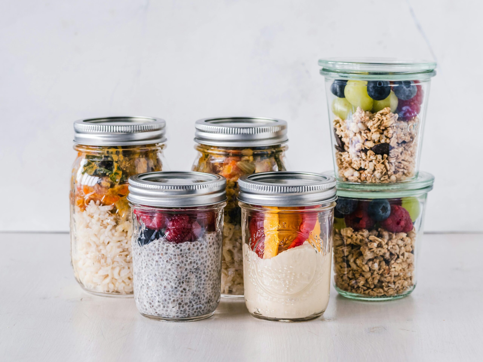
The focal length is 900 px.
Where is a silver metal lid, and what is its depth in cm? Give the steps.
Location: (177, 189)
Endpoints: (129, 189), (224, 189)
Apparent size = 224 - 129 = 95 px
Actual size ≈ 6.9 cm
Distance from the camera = focal length × actual size / apparent size = 900 × 6.9 / 95 = 65.4 cm
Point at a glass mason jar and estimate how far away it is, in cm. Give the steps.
Location: (233, 163)
Endpoints: (228, 297), (244, 117)
Apparent size = √((244 - 228)² + (297 - 117)²) = 181 px
Actual size ≈ 14.1 cm
Distance from the camera = focal length × actual size / apparent size = 900 × 14.1 / 181 = 70.1 cm
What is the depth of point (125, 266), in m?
0.710
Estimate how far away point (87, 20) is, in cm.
89.4
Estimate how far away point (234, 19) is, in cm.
88.6
